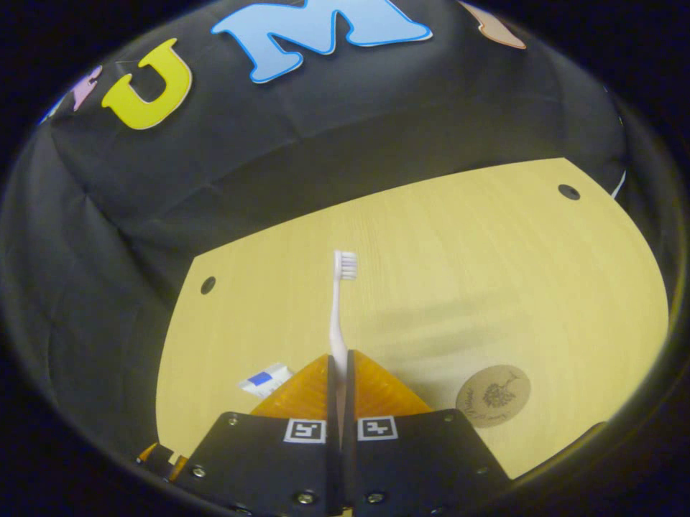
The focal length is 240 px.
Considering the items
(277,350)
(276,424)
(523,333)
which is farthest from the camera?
(277,350)

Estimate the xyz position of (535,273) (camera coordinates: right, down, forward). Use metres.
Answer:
(0.279, 0.016, 0.262)

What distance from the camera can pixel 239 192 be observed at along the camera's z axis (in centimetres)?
53.9

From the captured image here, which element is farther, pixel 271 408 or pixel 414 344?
pixel 414 344

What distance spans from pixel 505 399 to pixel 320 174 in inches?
22.00

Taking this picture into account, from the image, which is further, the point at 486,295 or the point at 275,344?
the point at 275,344

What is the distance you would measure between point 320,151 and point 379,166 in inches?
5.12

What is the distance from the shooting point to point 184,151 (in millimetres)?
423

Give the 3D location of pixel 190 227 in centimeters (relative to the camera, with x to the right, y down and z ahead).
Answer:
(-49.0, -12.6, 64.0)

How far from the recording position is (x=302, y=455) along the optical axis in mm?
49

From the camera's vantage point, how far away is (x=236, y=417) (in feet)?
0.211

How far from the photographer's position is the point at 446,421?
63mm

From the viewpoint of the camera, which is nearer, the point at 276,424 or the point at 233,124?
the point at 276,424

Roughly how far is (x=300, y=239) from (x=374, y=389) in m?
0.463

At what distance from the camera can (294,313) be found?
0.394m

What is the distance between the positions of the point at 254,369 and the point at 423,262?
346 mm

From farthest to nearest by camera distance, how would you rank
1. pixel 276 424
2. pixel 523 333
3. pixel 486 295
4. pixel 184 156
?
pixel 184 156, pixel 486 295, pixel 523 333, pixel 276 424

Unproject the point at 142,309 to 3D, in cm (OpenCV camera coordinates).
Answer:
(-80.1, 20.2, 65.8)

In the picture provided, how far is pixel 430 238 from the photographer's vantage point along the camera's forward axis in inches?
15.08

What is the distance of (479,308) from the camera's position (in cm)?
26.9

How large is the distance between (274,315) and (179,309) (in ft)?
1.250

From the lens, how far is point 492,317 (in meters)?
0.253

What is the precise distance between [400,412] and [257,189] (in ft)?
1.908
